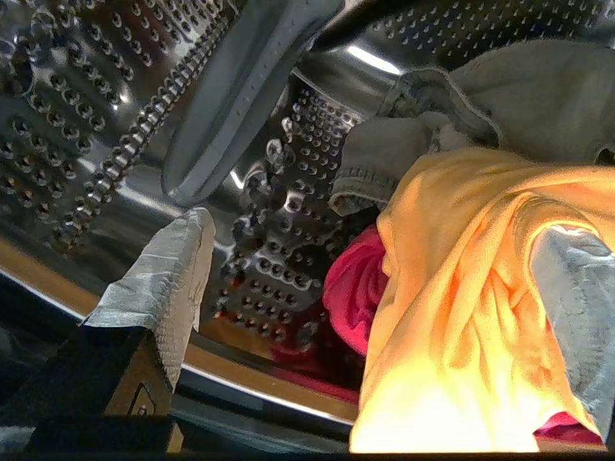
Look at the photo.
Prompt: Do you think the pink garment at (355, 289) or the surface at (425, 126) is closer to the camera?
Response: The pink garment at (355, 289).

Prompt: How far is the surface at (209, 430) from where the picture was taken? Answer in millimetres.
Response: 208 mm.

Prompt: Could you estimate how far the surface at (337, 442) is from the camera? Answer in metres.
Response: 0.221 m.

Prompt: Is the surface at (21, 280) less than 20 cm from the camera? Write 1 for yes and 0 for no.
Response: 1

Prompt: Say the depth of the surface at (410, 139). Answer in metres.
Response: 0.367 m.

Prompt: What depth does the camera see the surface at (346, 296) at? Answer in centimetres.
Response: 26.6 cm.

